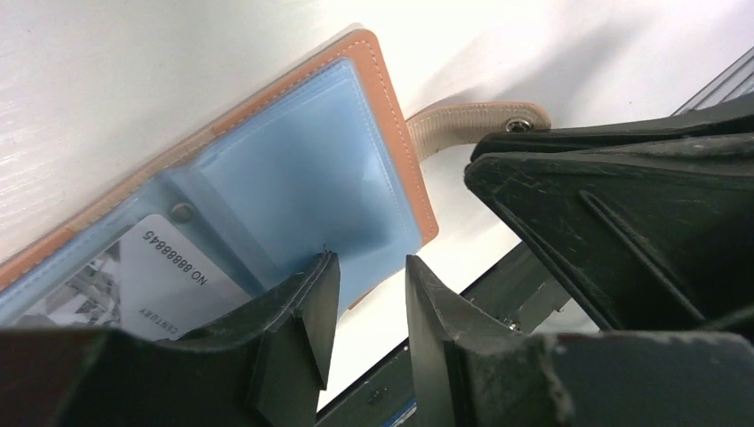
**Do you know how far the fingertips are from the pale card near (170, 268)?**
68 millimeters

